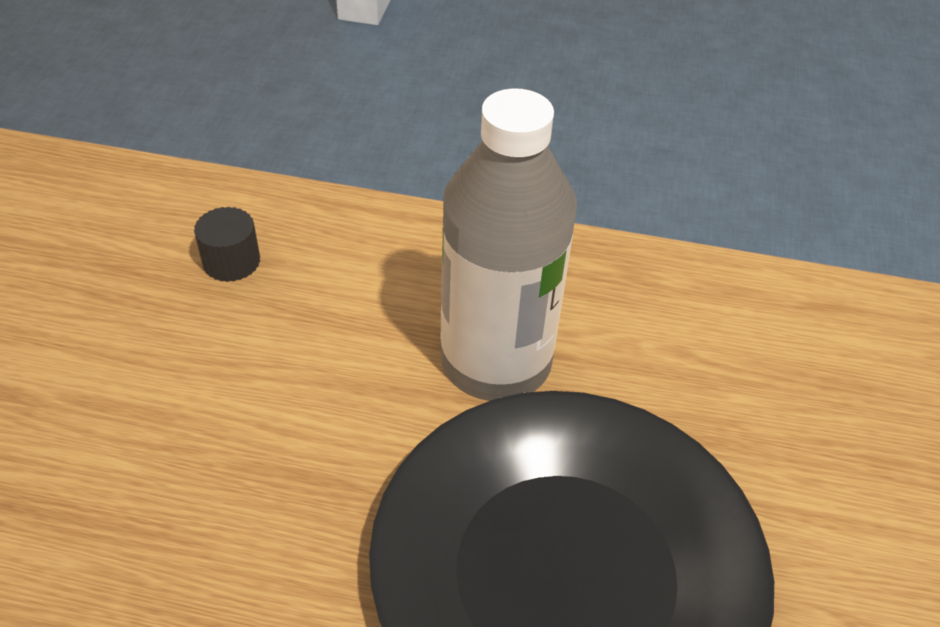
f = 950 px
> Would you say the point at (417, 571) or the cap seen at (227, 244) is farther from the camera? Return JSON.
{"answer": "cap seen at (227, 244)"}
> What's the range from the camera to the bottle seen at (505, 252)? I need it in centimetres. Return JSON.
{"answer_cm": 42.0}
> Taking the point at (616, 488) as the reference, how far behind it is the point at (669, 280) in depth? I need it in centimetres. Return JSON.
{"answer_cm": 10.1}
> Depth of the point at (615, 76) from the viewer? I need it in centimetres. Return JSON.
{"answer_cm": 214.9}
